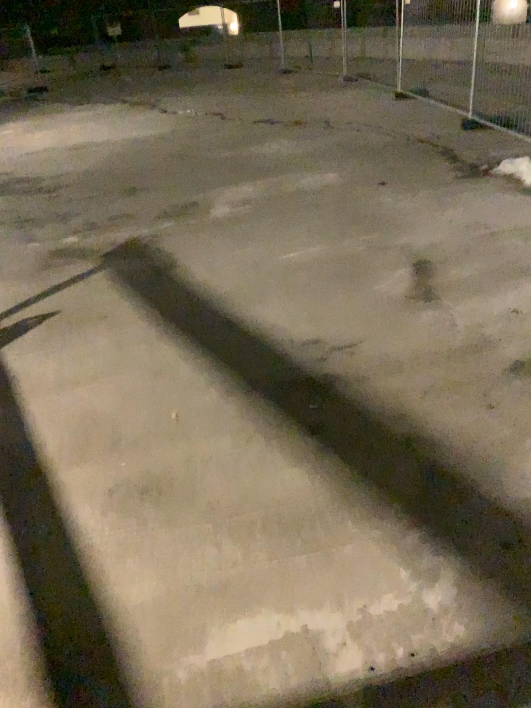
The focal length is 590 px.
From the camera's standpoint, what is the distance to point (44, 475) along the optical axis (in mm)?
2711

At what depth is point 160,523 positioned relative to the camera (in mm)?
2434

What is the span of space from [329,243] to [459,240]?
1038mm

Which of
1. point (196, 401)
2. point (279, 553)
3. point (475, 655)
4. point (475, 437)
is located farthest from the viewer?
point (196, 401)

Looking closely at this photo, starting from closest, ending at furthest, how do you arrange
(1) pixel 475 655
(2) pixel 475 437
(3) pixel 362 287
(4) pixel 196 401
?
(1) pixel 475 655 < (2) pixel 475 437 < (4) pixel 196 401 < (3) pixel 362 287

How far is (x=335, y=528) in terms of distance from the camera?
2.34 metres

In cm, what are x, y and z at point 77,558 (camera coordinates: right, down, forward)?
(-73, 83, 231)

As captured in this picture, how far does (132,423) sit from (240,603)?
3.94 ft

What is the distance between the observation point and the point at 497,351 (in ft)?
10.9

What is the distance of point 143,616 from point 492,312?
2.71 meters

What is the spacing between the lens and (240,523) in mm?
2404

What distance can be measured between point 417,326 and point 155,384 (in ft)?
5.32

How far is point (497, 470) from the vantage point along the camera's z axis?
8.28 ft

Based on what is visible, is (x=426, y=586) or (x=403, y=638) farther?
(x=426, y=586)

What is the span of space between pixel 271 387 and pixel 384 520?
1047 millimetres

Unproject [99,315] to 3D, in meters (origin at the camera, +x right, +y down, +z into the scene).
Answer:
(-1.13, -0.21, 4.01)

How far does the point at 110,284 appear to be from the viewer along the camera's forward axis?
14.5 feet

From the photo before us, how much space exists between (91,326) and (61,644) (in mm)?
2250

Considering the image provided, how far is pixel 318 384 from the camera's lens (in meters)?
3.15

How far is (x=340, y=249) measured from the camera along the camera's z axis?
473 centimetres

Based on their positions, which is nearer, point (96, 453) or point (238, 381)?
point (96, 453)

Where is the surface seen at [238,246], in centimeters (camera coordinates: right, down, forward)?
(-22, -84, 493)

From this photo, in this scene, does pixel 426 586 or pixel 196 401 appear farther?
pixel 196 401
